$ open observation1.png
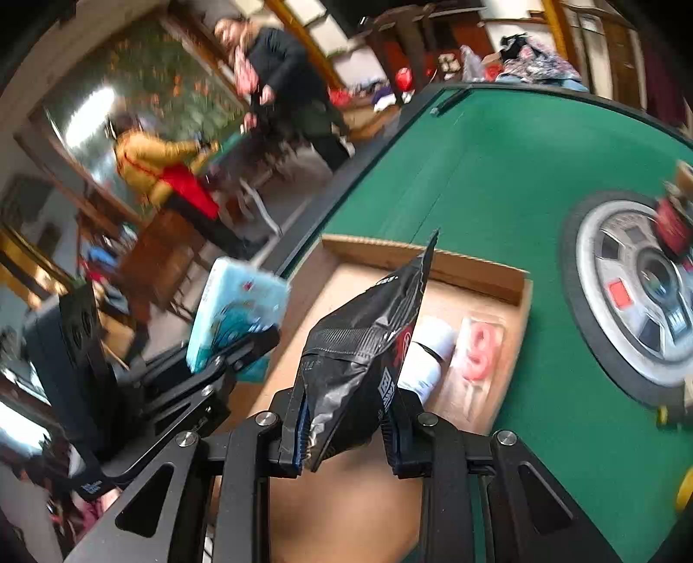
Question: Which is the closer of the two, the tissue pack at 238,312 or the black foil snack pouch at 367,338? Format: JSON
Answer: {"value": "black foil snack pouch"}

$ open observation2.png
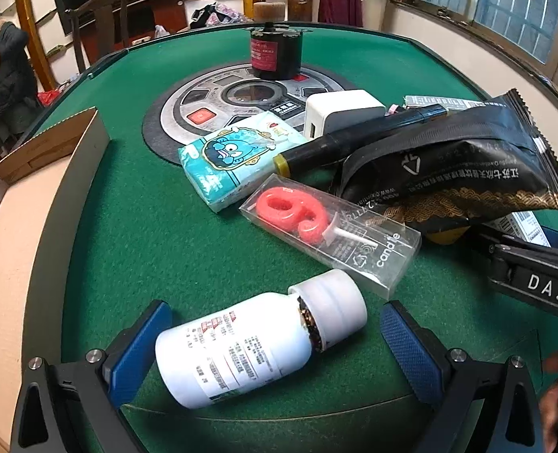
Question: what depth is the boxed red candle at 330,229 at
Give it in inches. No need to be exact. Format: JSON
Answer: {"value_in": 5}

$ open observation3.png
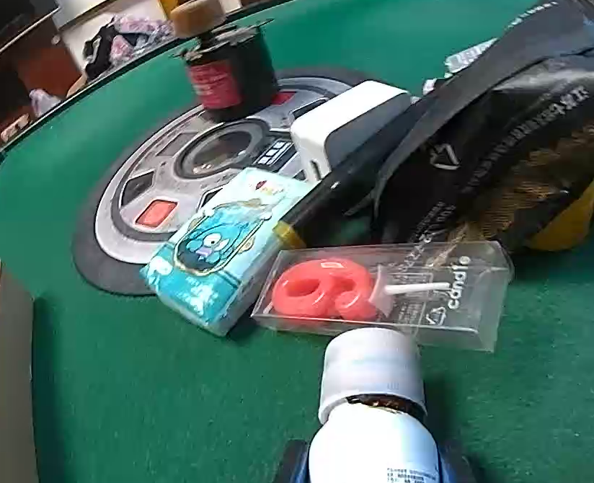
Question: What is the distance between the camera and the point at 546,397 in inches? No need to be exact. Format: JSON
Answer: {"value_in": 5}

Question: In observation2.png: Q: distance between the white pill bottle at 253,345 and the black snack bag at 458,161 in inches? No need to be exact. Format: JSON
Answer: {"value_in": 4}

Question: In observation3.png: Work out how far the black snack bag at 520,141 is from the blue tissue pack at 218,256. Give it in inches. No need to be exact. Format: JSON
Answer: {"value_in": 5}

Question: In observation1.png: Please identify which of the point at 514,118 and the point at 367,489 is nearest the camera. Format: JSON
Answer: {"value": "point at 367,489"}

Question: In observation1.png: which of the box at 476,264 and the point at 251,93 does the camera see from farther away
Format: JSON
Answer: {"value": "point at 251,93"}

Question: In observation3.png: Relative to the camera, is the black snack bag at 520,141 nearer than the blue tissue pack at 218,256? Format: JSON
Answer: {"value": true}

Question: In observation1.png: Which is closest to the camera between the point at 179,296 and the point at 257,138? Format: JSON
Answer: {"value": "point at 257,138"}

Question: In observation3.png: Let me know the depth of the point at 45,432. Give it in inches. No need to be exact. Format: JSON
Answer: {"value_in": 7}

